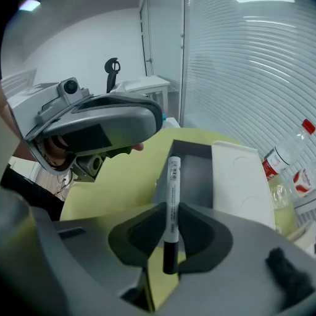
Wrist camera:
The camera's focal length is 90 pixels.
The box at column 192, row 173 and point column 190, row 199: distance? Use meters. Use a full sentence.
The direct distance between the box at column 192, row 173 and point column 190, row 199 works out to 0.076 meters.
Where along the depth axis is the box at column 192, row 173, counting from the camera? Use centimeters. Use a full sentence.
The distance from the camera to the box at column 192, row 173 is 25.2 centimeters.
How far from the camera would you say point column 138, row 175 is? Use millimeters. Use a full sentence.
Seen from the camera, point column 138, row 175 lies at a depth of 283 millimeters.
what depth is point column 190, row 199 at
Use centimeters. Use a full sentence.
Point column 190, row 199 sits 21.0 centimeters from the camera.
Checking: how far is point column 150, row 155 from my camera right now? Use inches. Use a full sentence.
Point column 150, row 155 lies at roughly 12.8 inches from the camera.
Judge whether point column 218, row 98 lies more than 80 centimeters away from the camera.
nope
